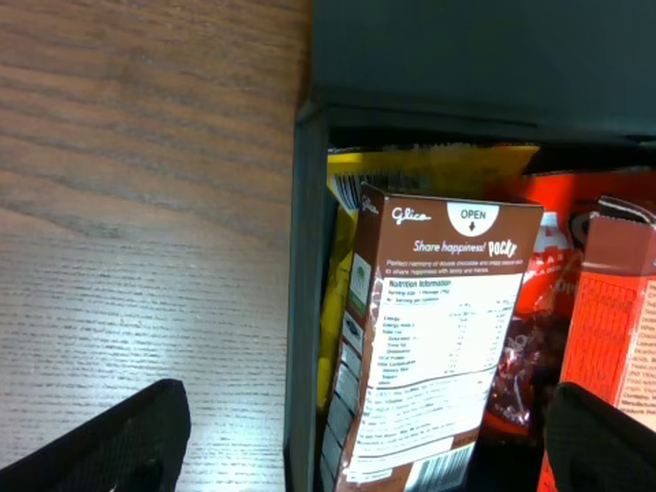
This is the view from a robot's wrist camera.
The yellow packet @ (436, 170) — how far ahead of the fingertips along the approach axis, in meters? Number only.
0.128

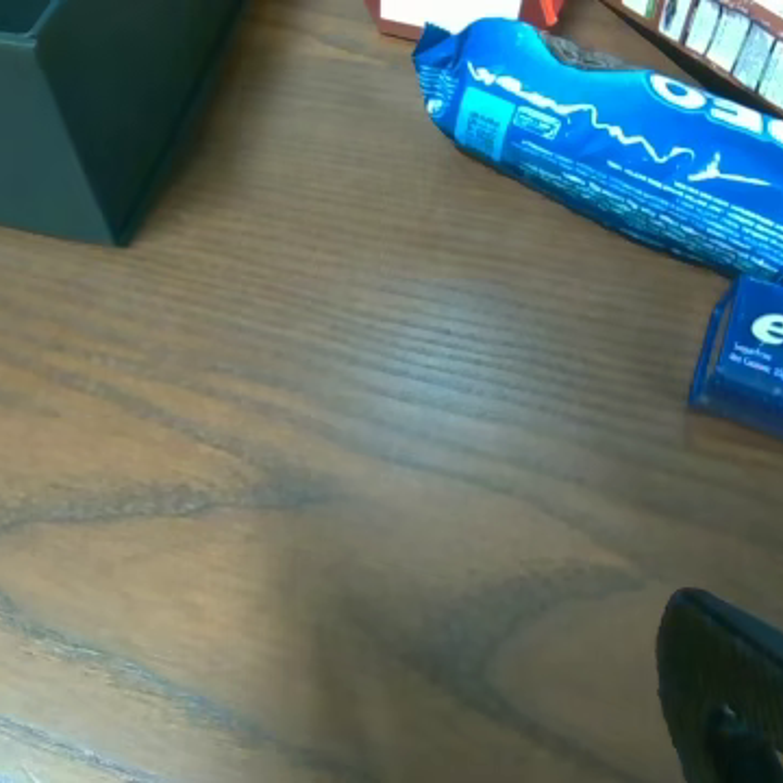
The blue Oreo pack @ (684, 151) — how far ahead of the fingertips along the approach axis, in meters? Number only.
0.140

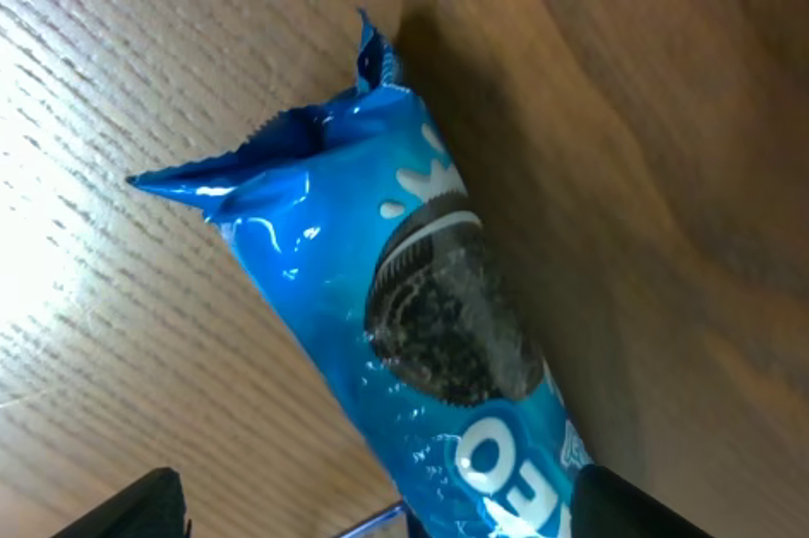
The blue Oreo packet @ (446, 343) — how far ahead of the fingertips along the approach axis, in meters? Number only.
0.012

